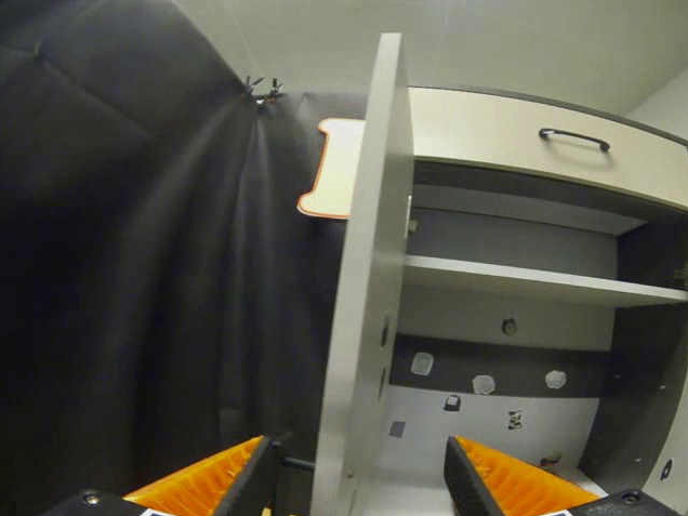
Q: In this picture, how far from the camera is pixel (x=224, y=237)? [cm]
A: 81.1 cm.
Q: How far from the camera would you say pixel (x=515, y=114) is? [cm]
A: 42.5 cm.
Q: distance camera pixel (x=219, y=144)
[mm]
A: 748 mm.
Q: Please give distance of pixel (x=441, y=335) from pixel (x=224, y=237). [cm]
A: 56.4 cm.
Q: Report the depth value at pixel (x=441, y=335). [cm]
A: 65.2 cm.
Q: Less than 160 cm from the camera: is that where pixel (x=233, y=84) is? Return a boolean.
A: True
